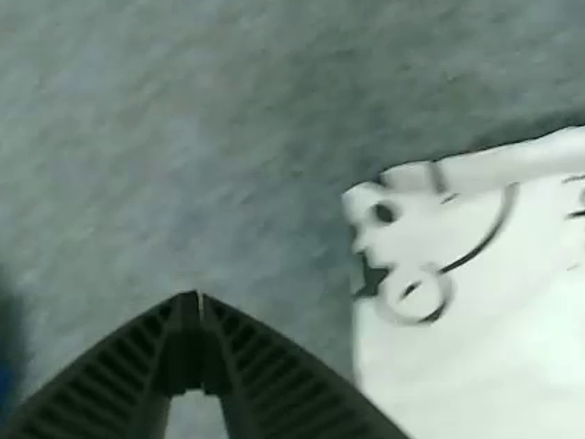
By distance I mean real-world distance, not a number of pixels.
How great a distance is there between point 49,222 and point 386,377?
0.173m

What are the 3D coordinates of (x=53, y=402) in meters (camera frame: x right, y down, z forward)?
(-0.037, 0.028, 0.095)

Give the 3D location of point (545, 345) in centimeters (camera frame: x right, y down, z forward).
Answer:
(10.0, 5.0, 26.2)

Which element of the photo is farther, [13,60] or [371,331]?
[13,60]

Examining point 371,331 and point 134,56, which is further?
point 134,56

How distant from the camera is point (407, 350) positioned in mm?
270

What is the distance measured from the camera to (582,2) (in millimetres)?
308

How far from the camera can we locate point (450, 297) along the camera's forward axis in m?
0.270

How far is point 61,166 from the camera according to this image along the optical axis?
30.3 cm

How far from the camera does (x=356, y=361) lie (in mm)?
284

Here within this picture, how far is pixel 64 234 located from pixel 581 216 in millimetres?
232

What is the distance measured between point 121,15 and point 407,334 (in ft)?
0.686

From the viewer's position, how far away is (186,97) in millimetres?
306

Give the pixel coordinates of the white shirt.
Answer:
(517, 289)

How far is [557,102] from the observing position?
0.301 metres

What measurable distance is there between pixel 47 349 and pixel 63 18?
16.8 cm

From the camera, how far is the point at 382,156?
29.8 cm

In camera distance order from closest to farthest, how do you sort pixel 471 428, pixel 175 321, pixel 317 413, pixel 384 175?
pixel 317 413 < pixel 175 321 < pixel 471 428 < pixel 384 175
